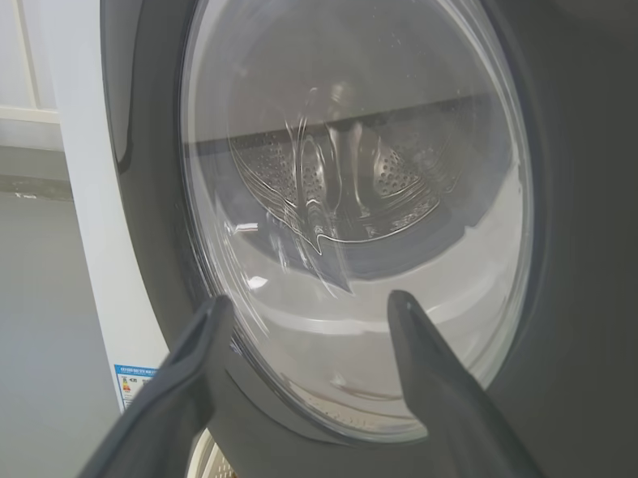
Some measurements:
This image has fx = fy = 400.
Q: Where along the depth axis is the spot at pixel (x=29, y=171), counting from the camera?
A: 116.7 cm
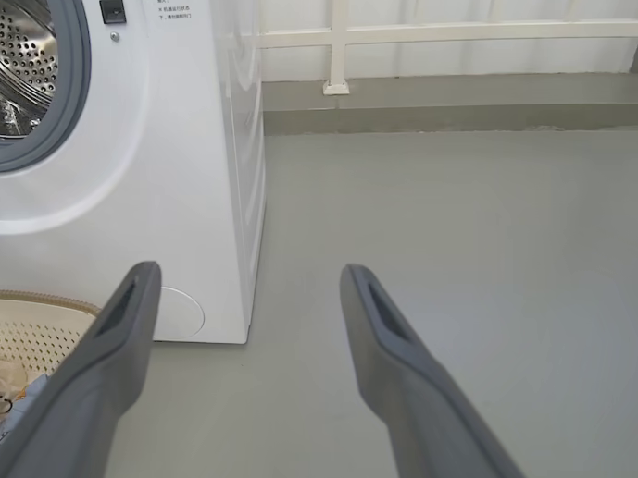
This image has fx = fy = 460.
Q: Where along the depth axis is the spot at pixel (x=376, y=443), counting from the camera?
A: 55.0 cm
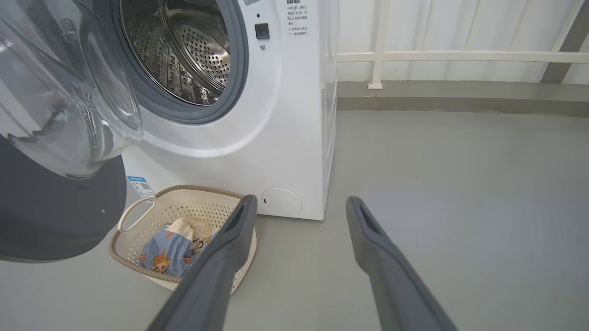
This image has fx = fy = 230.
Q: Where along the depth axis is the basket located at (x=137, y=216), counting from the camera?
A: 52.2 cm
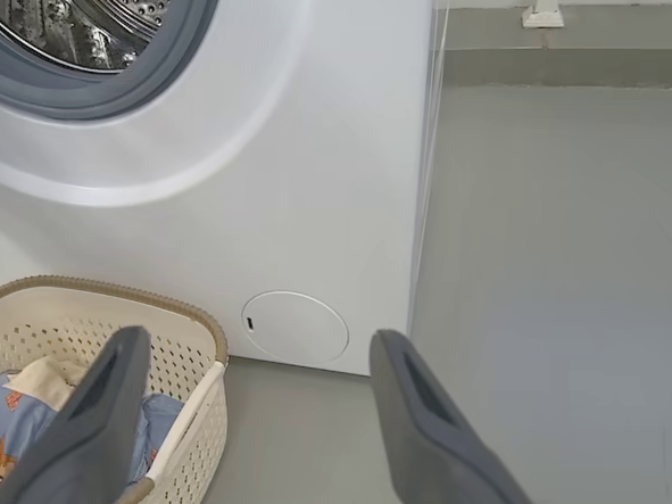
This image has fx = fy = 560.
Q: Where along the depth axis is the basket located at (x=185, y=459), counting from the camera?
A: 40.8 cm
